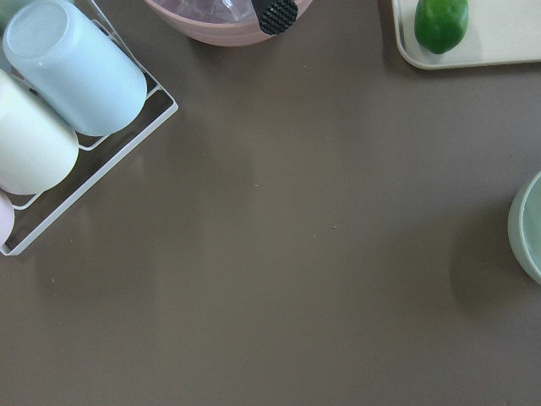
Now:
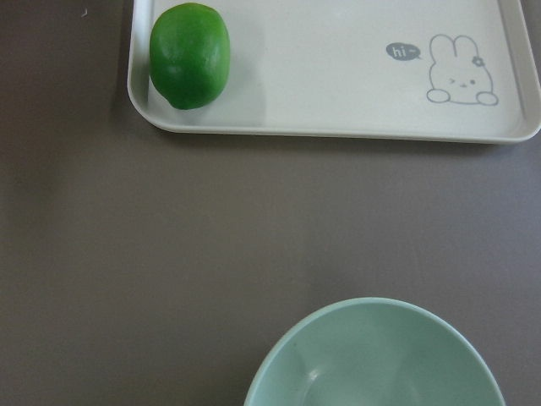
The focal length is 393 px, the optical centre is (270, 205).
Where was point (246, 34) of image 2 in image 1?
out of view
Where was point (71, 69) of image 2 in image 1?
[352, 35]
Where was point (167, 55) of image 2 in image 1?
[434, 17]
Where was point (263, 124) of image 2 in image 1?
[481, 58]
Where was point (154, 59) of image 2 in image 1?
[423, 21]
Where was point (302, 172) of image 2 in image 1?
[510, 88]
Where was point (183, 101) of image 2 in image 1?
[440, 48]
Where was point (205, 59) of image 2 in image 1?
[460, 19]
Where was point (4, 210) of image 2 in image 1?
[333, 126]
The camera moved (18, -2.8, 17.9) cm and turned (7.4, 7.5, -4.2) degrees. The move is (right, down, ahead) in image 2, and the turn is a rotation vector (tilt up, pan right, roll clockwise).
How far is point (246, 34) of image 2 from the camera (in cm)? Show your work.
In image 1: out of view, so can't triangulate
Depth by eye ≈ 29.5 cm
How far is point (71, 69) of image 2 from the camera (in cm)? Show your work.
In image 1: (352, 35)
Lens distortion: small
Corrected for the turn = (352, 35) rotated by (-7.4, -7.5, 4.2) degrees = (307, 99)
Shift in x = 307 − 71 = 236 px
Pixels from centre = 307 − 270 = 37 px
Depth = (focal length × move right − pixels from centre × move ahead) / shift = (393 × 18 − 37 × 17.9) / 236 = (7074 − 662.3) / 236 = 6411.7 / 236 = 27.2 cm
